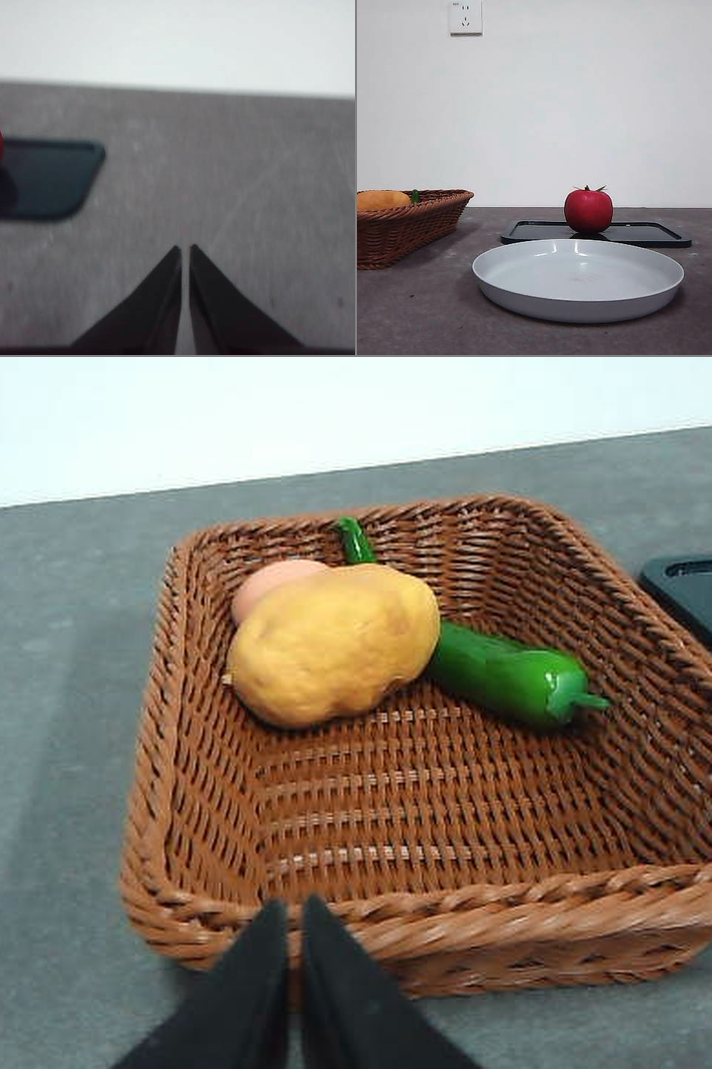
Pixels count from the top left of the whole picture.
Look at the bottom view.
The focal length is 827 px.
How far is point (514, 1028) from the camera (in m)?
0.239
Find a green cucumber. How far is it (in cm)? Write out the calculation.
Position in the image: (503, 673)
Endpoints: (508, 720), (528, 646)
Apparent size = √((528 - 508)² + (720 - 646)²) = 77 px
Real size ≈ 3.2 cm
Distance = focal length × real size / apparent size = 827 × 3.2 / 77 = 34.4 cm
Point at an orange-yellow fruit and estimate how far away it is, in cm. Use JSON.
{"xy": [333, 643], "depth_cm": 32.8}
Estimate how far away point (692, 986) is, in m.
0.247
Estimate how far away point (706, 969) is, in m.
0.252
